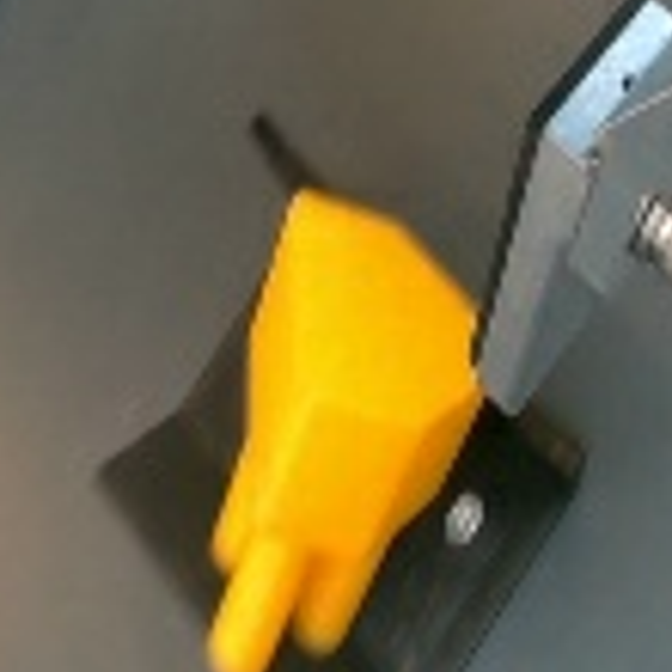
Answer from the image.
how far apart the spot at pixel column 39, row 198 and the spot at pixel column 168, row 369
A) 1.3 cm
B) 2.4 cm
C) 8.1 cm
D) 4.4 cm
-> C)
How far is the spot at pixel column 131, row 100 from where the picture was taken?
A) 63.5 cm
B) 38.0 cm
-> B)
How far is the spot at pixel column 424, row 247 from me, looking through this camera?
A) 49.1 cm
B) 34.6 cm
C) 24.5 cm
D) 17.3 cm
-> B)
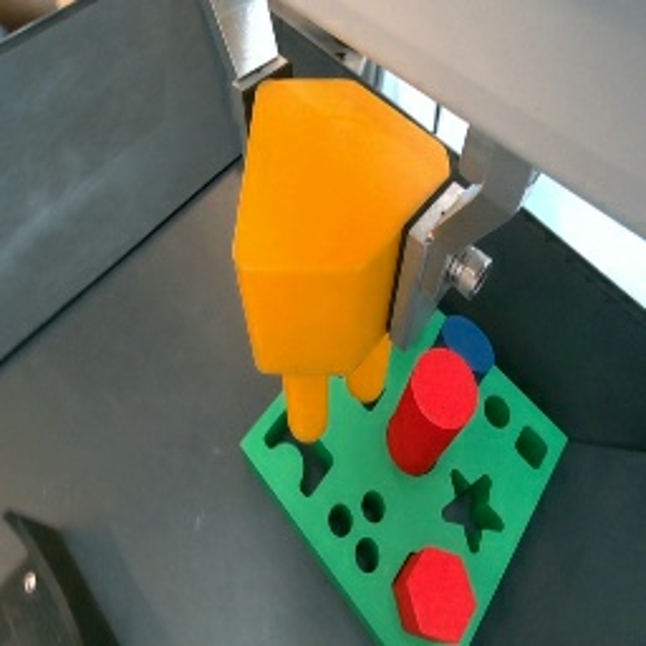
how far apart the spot at pixel column 521, row 326 and the spot at pixel column 346, row 225
A) 37.0 cm
B) 20.9 cm
C) 65.5 cm
-> A)
How far is the spot at pixel column 251, row 208 from where the picture was taken?
A) 18.0 cm
B) 10.5 cm
-> B)
How far is the spot at pixel column 445, row 616 from me, looking through this camera?
A) 16.1 cm
B) 28.2 cm
-> B)
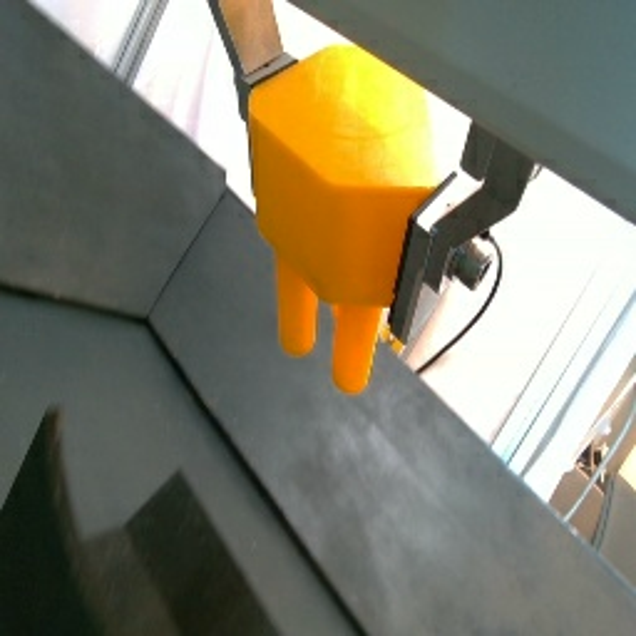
how far apart the spot at pixel column 585, row 599 and the spot at pixel column 118, row 140
A) 28.4 cm
B) 57.5 cm
-> B)
How far is the spot at pixel column 585, row 599 from where the picture was taken?
A) 112.5 cm
B) 62.0 cm
C) 34.1 cm
-> C)
How far is the spot at pixel column 463, row 351 from me, looking through this camera?
A) 52.3 cm
B) 91.9 cm
C) 29.8 cm
D) 16.9 cm
-> A)
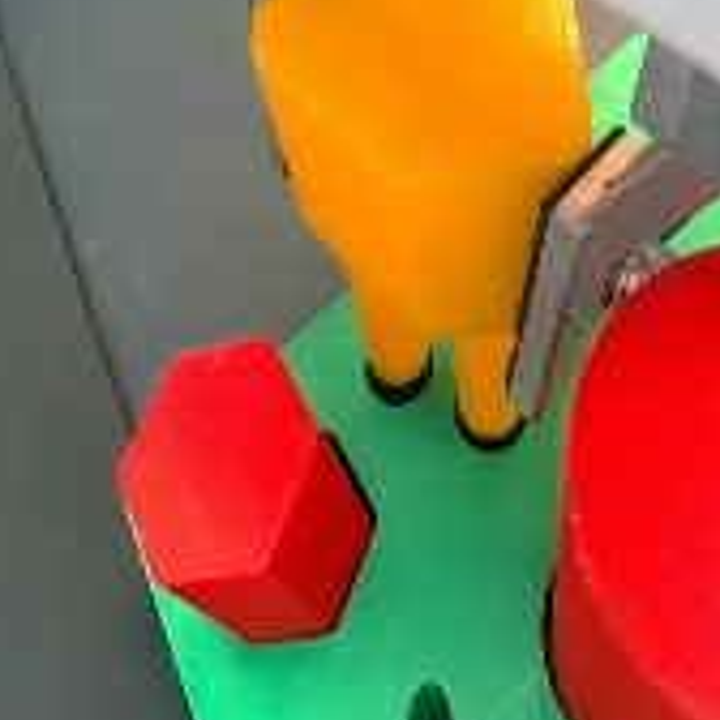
how far apart the spot at pixel column 593, row 53 and the spot at pixel column 705, row 443
A) 17.8 cm
B) 25.6 cm
-> B)
How far is the spot at pixel column 705, row 443 from where the picture was taken?
A) 8.5 cm
B) 4.4 cm
C) 2.3 cm
D) 16.2 cm
-> A)
How far is the spot at pixel column 306, row 439 from me, looking through this camera?
A) 8.3 cm
B) 15.7 cm
-> B)
